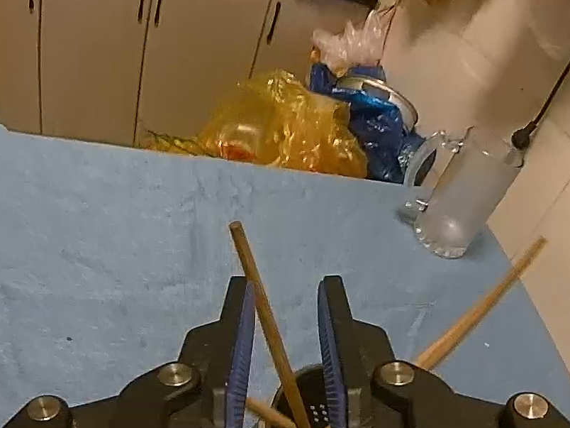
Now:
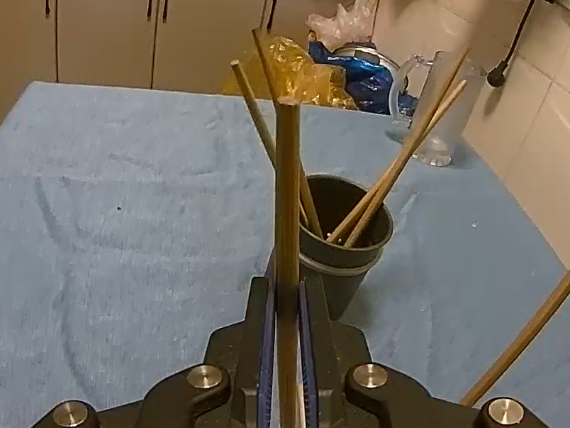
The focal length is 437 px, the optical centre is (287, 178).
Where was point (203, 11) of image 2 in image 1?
[198, 16]
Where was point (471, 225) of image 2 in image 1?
[483, 345]
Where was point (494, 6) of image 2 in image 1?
[527, 53]
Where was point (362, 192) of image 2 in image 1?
hidden
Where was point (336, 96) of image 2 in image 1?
[338, 137]
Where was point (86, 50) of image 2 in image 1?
[70, 51]
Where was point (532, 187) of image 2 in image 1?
[547, 269]
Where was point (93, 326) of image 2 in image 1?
out of view
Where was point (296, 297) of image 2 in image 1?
moved
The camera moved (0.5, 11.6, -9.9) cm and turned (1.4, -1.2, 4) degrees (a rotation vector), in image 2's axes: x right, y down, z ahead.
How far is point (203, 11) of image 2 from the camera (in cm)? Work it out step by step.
In image 1: (198, 16)
Lens distortion: too large to triangulate
Depth by eye ≈ 137.1 cm
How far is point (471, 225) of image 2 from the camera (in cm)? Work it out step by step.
In image 1: (483, 345)
Lens distortion: too large to triangulate
Depth by eye ≈ 50.1 cm
